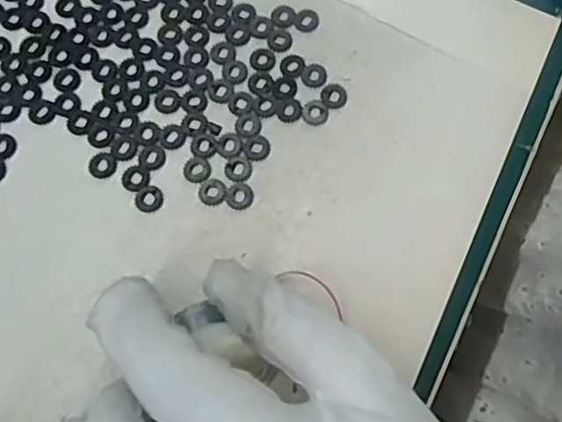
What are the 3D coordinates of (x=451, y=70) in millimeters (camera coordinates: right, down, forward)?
(73, -60, 257)

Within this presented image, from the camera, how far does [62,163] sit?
258mm

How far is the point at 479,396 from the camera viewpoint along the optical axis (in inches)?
14.73

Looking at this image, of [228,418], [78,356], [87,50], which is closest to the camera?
[228,418]

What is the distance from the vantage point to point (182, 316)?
219mm

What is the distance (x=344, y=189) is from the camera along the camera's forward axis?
0.813 feet

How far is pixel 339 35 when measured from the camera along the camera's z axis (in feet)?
0.860

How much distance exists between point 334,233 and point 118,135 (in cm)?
9.6

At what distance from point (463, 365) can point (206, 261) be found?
0.205 meters

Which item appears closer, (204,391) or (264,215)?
(204,391)

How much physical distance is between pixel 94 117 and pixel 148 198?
42 millimetres

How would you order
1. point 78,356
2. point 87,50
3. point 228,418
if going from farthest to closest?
point 87,50 → point 78,356 → point 228,418

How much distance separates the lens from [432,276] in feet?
0.780

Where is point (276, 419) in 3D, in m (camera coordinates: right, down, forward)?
(0.000, 0.058, 0.187)

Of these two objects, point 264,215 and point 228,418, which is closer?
point 228,418

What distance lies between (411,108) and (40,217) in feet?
0.500

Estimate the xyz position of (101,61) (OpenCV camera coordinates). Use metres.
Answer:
(-0.074, -0.064, 0.267)

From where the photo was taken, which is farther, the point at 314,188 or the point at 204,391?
the point at 314,188

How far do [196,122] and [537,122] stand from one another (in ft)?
0.464

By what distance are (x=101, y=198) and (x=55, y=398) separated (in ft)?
0.236

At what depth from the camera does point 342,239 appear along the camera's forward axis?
24.3 cm

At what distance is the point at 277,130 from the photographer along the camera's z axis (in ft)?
0.834

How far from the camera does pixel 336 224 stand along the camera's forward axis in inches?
9.63
